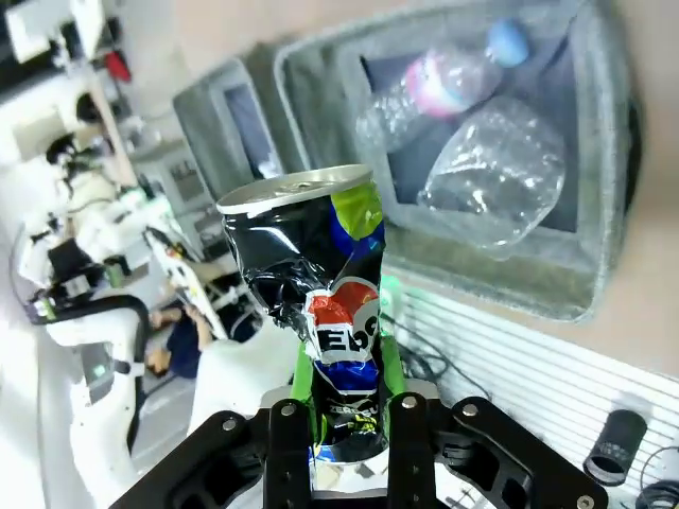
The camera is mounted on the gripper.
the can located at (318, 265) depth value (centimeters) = 10
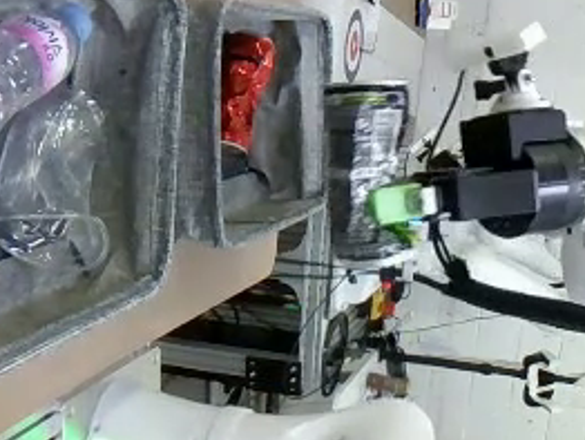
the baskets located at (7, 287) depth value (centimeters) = 53
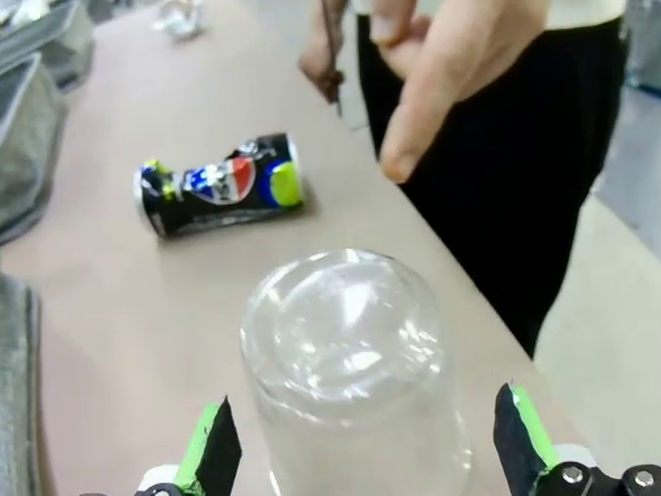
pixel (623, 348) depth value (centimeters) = 112
